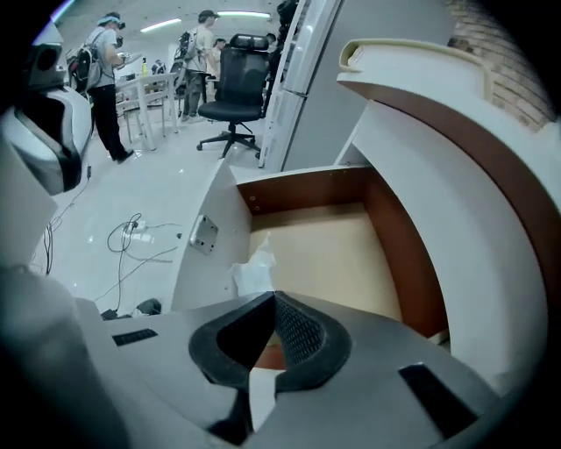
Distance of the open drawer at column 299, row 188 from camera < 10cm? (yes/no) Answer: No.
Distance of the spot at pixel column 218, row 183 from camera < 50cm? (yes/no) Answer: Yes.
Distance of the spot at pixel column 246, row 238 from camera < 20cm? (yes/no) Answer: No.
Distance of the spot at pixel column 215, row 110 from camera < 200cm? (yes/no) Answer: Yes.
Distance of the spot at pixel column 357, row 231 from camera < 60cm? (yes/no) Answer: Yes.
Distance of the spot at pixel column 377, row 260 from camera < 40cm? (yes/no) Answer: Yes.
